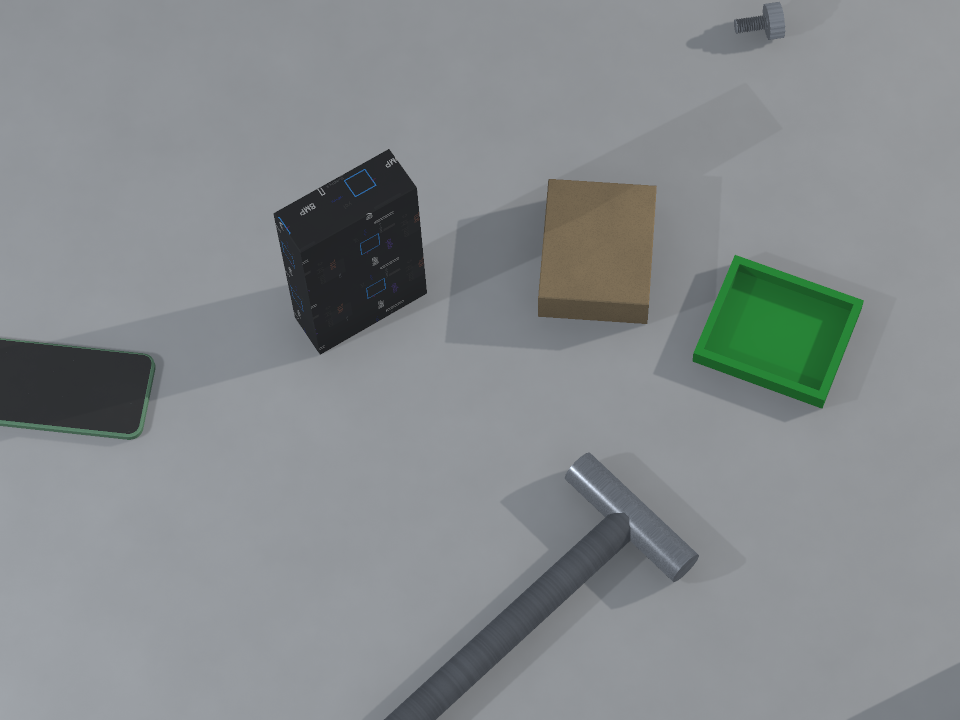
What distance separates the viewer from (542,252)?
186.5cm

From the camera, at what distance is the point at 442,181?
6.334 feet

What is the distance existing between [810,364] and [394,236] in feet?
1.078

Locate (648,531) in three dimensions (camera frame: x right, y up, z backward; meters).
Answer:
(0.120, -0.122, -1.775)

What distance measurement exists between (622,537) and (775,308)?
22.6 cm

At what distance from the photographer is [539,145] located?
194.2 cm

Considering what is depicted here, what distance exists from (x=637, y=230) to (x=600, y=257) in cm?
3.6

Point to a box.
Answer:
(597, 251)

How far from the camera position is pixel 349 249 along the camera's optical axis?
175.7cm

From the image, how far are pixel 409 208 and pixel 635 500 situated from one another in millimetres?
265

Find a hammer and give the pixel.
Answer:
(556, 585)

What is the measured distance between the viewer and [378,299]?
6.067 ft

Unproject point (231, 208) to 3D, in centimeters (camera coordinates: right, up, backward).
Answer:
(-19.2, 11.7, -192.5)

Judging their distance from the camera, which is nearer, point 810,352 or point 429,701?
point 429,701

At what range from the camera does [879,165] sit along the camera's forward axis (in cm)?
192.7

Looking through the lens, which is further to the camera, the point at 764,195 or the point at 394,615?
the point at 764,195

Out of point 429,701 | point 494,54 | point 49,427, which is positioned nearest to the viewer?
point 429,701

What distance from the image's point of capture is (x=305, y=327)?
6.112ft

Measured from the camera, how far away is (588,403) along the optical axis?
1.848 m
